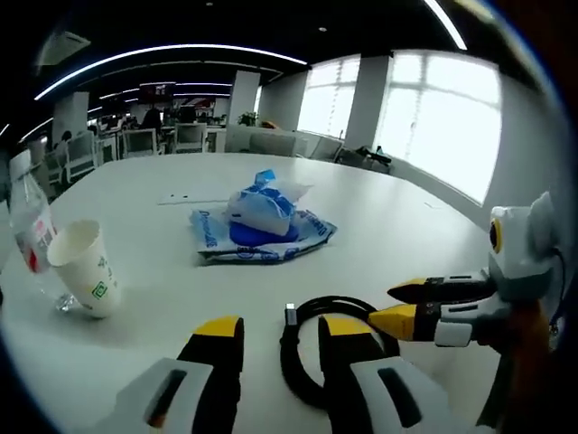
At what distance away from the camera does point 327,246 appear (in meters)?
0.320

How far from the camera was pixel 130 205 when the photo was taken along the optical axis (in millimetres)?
305

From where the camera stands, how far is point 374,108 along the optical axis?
200.6 cm

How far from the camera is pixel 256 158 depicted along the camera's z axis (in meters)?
0.851

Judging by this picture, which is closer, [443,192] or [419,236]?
[419,236]

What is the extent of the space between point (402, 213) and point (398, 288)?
1.594 feet

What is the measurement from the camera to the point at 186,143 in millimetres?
1982

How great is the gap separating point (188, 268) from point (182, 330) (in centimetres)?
8.8

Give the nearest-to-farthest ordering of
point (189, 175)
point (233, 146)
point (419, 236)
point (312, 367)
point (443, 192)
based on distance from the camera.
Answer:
point (312, 367), point (419, 236), point (189, 175), point (233, 146), point (443, 192)

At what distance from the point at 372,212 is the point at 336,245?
26.5 cm

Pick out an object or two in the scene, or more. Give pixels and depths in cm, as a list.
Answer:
- blue packet (263, 225): 29.0 cm

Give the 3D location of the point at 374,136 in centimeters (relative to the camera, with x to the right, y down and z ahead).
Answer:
(113.7, -120.7, 210.5)

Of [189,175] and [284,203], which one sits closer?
[284,203]

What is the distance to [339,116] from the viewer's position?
2.714 meters

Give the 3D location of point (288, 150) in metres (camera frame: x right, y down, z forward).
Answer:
(0.005, -0.473, 1.097)

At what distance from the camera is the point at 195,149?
6.727 ft

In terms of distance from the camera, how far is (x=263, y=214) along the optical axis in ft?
0.937

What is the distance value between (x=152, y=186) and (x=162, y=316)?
1.296ft
